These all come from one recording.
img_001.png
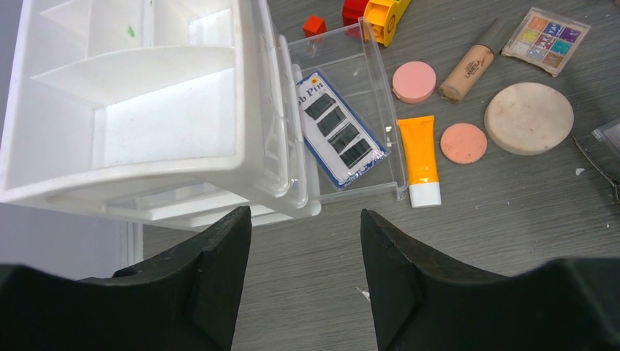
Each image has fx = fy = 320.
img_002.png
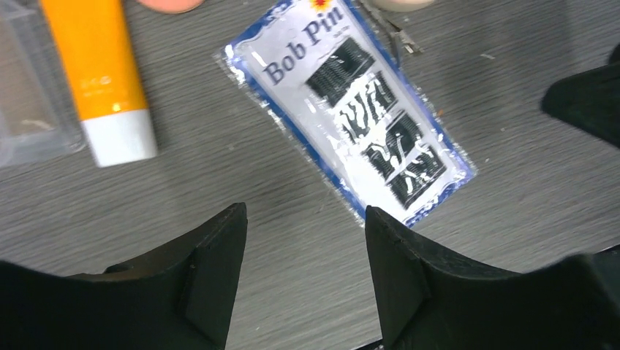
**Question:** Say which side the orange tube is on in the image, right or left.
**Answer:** Left

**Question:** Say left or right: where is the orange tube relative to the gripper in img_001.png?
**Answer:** Right

